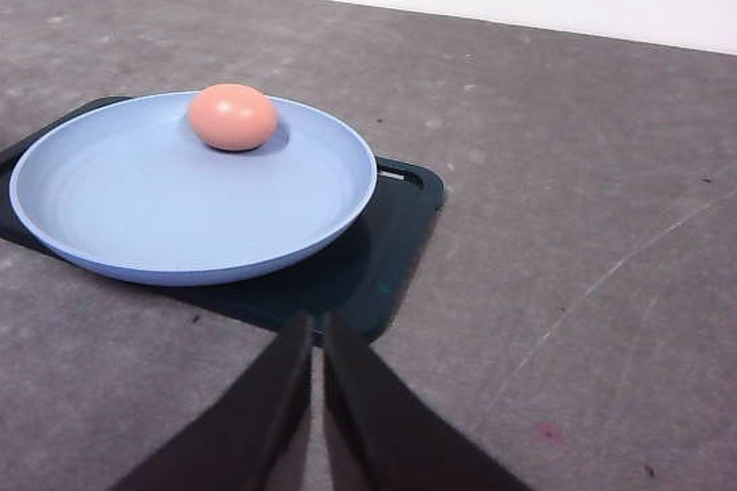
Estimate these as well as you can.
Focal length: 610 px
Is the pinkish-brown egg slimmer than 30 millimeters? No.
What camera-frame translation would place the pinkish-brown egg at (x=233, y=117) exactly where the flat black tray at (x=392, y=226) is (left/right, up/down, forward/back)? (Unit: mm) 95 millimeters to the right / 66 millimeters down / 32 millimeters back.
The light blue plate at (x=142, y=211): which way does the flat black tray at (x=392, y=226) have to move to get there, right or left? Left.
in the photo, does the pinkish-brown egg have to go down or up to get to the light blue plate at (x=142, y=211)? Down.
